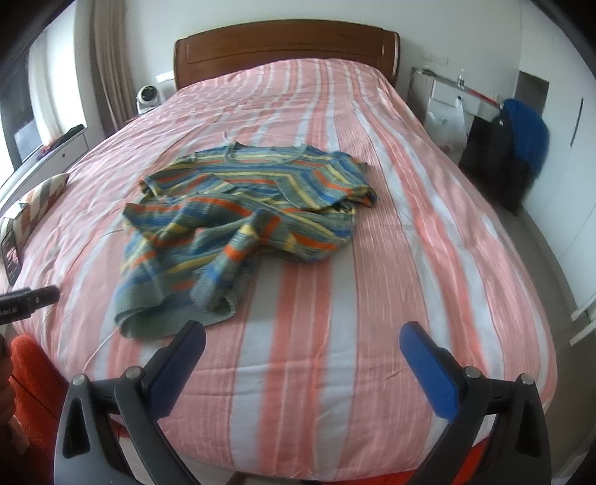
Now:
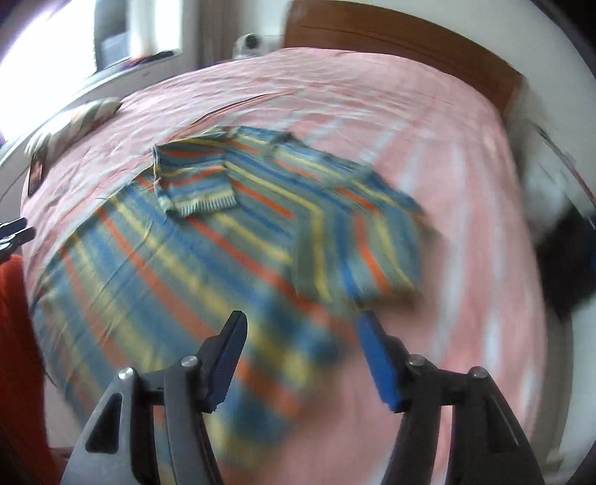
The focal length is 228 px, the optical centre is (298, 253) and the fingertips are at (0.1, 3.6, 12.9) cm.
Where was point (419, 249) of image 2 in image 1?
[361, 173]
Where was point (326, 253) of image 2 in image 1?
[308, 192]
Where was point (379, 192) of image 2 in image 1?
[320, 156]
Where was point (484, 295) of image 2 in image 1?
[418, 186]
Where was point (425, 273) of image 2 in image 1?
[370, 183]
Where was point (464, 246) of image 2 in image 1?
[388, 165]
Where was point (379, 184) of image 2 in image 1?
[317, 152]
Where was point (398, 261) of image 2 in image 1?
[352, 182]
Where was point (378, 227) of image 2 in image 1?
[330, 171]
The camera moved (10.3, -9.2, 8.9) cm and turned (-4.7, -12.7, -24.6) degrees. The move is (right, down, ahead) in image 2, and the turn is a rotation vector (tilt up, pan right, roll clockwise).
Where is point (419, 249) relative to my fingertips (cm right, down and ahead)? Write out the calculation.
Same point in image 1: (361, 173)
Lens distortion: too large to triangulate
Depth by eye ≈ 24.5 cm
Right of the camera ≈ 14.5 cm
Down from the camera ≈ -0.4 cm
Offset = (right, down, depth) − fingertips = (14.5, -0.4, 24.5) − (0.1, 3.6, 12.9) = (14.4, -4.0, 11.6) cm
Would the fingertips close on that exact spot? no
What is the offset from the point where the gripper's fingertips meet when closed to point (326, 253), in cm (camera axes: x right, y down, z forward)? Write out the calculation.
Same point in image 1: (308, 192)
Lens distortion: small
With the camera's turn undone = (308, 192) rotated by (4.7, 12.7, 24.6) degrees = (390, 190)
Shift in x = 390 − 326 = 64 px
Pixels from centre = 390 − 298 = 92 px
Depth = (focal length × move right − pixels from centre × move ahead) / shift = (228 × 10.3 − 92 × 8.9) / 64 = (2348.4 − 818.8) / 64 = 1529.6 / 64 = 23.9 cm
Right of the camera = (x − centre x) × depth / focal length = (326 − 298) × 23.9 / 228 = 2.9 cm
Down from the camera = (y − centre y) × depth / focal length = (253 − 253) × 23.9 / 228 = 0.0 cm
Offset = (right, down, depth) − fingertips = (2.9, 0.0, 23.9) − (0.1, 3.6, 12.9) = (2.8, -3.6, 11.0) cm
Would the fingertips close on that exact spot? no
